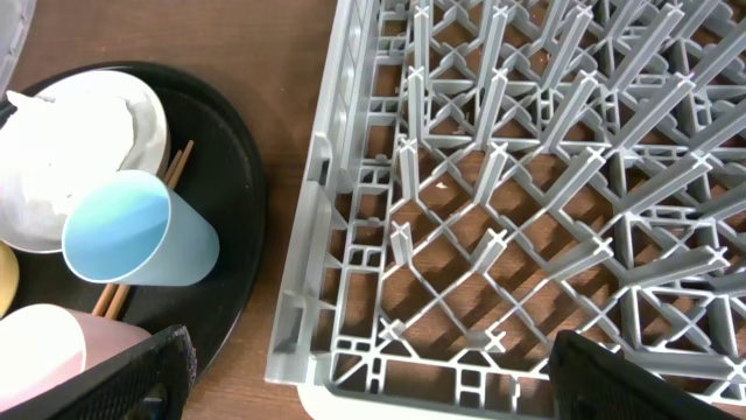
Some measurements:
1. Reading the camera's view from left to right, is the gripper reached before the light blue cup?
no
2. Which sideways error, left or right from the camera's view, does the light blue cup have when the gripper is the reference?
left
